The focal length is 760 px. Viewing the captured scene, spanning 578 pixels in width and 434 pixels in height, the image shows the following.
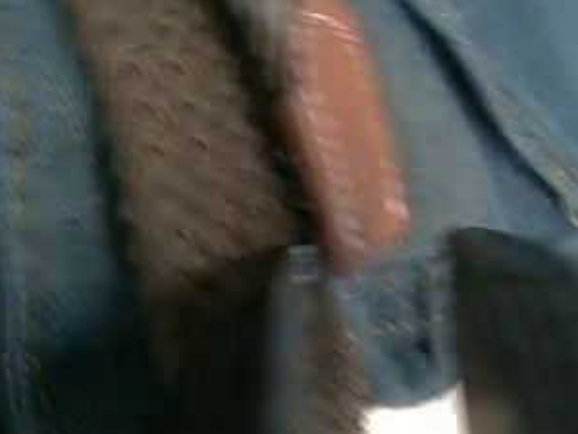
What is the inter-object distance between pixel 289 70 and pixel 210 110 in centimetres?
1.2

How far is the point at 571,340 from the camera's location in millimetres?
71

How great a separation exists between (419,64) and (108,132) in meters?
0.078

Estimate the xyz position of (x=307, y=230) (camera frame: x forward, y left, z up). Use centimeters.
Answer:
(10.8, -0.3, -0.2)

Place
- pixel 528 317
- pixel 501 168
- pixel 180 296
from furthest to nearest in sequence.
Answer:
1. pixel 501 168
2. pixel 180 296
3. pixel 528 317

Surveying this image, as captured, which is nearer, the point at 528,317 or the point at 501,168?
the point at 528,317

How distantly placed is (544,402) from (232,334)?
33mm

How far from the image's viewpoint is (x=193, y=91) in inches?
4.08

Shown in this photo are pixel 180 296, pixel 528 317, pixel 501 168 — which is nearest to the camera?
pixel 528 317

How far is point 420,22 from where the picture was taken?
159mm

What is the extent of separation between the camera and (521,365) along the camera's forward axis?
0.069 metres

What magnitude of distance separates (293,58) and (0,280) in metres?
0.050

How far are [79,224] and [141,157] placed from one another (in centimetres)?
1.5

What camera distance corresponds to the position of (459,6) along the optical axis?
0.164 metres

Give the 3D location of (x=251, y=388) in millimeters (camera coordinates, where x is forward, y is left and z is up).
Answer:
(72, 4, -16)

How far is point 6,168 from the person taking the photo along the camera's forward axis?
0.107 meters

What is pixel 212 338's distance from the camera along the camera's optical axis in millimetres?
82

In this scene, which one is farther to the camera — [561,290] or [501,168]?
[501,168]

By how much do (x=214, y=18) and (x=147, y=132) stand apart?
0.061 feet

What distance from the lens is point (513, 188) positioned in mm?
172

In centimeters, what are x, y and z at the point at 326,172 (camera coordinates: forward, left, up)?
(10.4, -0.5, 0.6)

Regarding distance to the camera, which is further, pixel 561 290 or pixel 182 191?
pixel 182 191

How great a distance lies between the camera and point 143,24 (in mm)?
103
